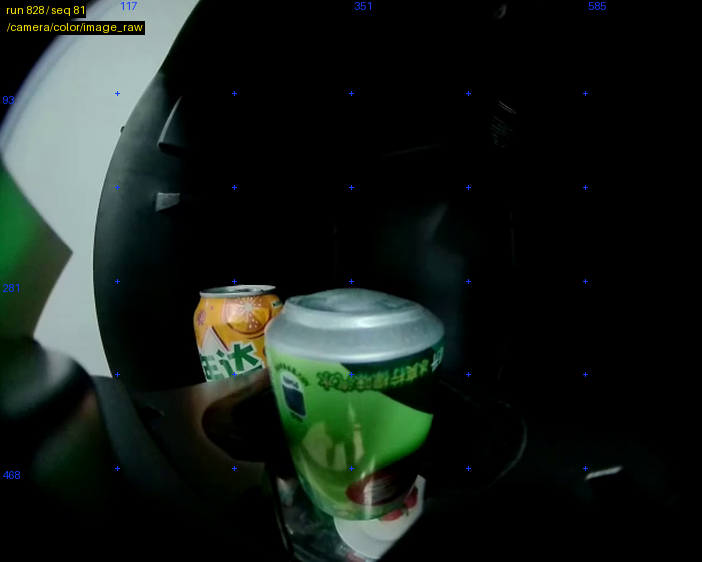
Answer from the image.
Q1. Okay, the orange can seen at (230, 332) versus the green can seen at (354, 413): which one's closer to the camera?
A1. The green can

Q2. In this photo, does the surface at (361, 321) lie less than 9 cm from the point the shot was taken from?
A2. Yes

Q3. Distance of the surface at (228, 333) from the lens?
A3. 8.8 cm

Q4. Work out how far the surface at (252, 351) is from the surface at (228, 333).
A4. 1.7 cm

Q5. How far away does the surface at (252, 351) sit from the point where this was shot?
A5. 9.2 cm

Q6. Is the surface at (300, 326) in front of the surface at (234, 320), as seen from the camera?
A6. Yes

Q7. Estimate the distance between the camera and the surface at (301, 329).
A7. 6.1 cm

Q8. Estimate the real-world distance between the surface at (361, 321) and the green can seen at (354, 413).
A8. 3.1 cm

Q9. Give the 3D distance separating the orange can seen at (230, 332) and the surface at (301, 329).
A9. 6.1 cm

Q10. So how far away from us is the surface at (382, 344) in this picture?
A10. 5.5 cm

